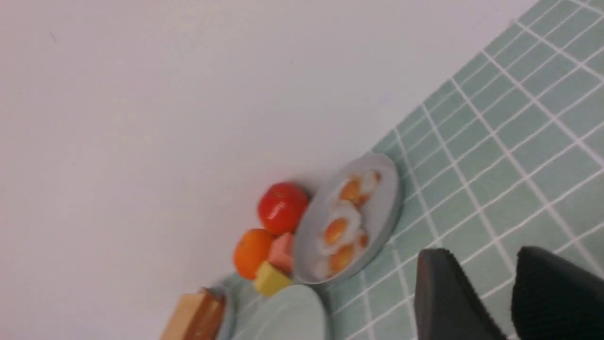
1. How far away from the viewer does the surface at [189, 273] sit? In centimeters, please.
77.3 cm.
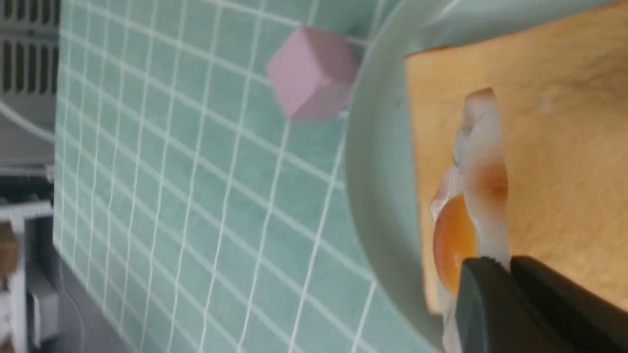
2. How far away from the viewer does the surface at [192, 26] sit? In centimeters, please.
38.3 cm.
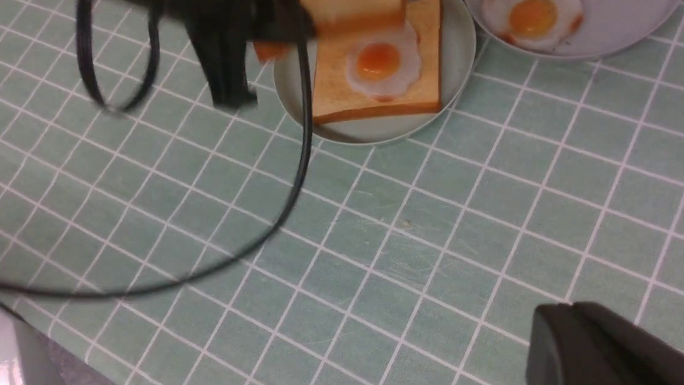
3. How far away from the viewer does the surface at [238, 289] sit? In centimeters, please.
48.6 cm.
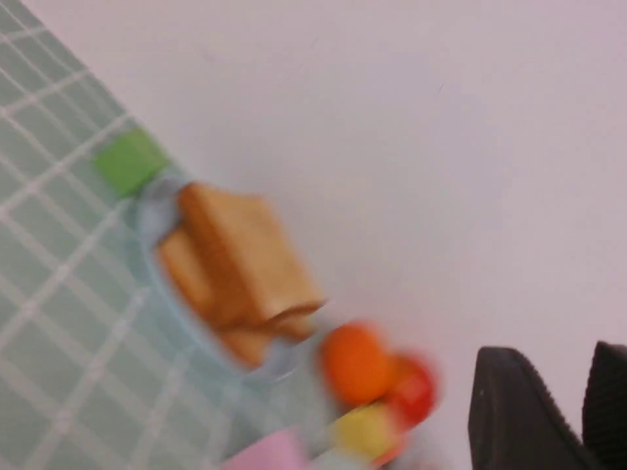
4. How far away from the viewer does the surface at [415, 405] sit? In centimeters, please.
57.0 cm.
